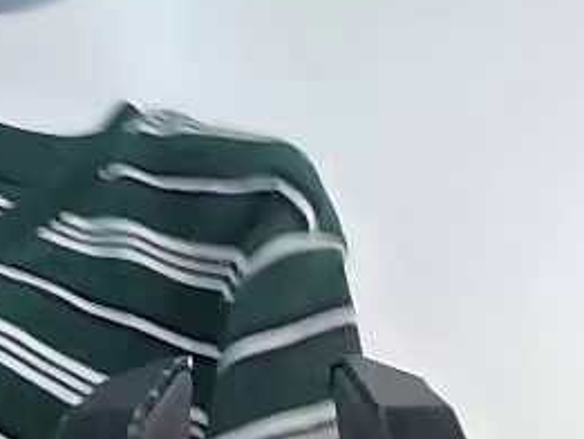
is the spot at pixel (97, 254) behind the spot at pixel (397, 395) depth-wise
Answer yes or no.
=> Yes.
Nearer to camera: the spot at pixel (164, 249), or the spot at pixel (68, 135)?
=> The spot at pixel (164, 249).
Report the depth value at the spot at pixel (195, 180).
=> 18.7 centimeters.
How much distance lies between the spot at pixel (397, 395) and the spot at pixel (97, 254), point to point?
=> 11.7 centimeters.
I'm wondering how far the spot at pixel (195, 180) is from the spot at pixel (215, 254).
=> 2.6 centimeters.
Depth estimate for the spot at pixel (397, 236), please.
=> 18.5 centimeters.
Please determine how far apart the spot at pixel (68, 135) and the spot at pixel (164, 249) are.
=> 6.9 centimeters.
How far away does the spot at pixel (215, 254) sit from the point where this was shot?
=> 17.1 centimeters.
